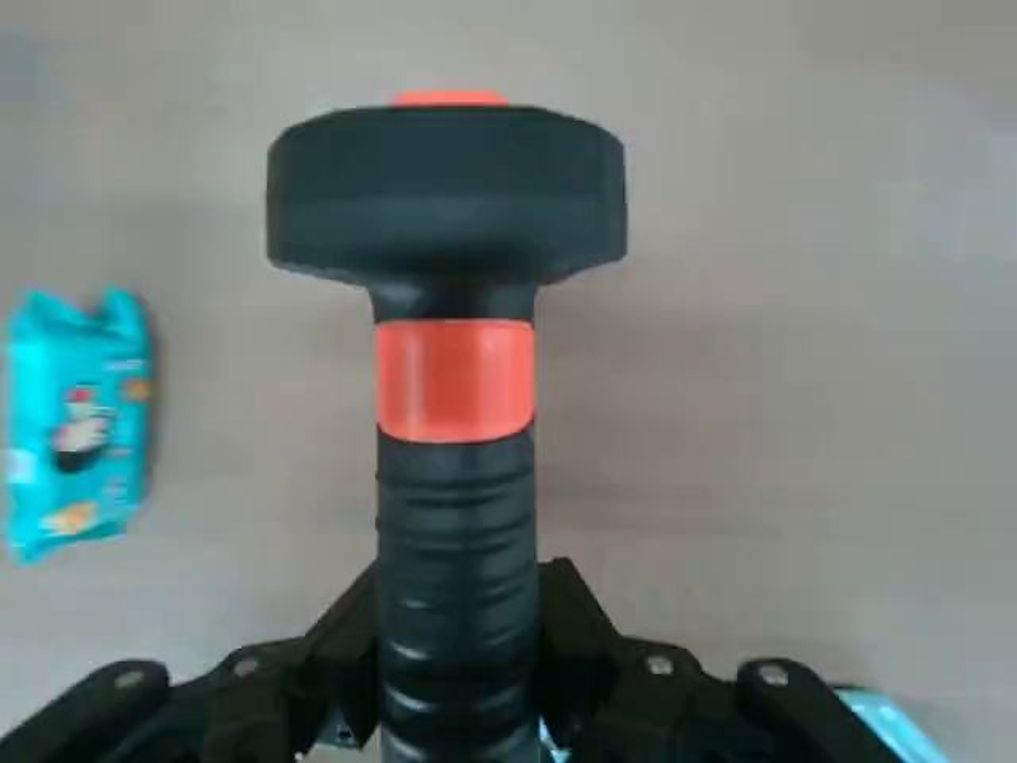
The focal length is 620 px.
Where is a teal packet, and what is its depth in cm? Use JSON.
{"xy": [80, 364], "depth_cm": 27.3}
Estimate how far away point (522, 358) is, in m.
0.098
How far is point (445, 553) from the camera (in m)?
0.096
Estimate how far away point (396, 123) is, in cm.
7.6
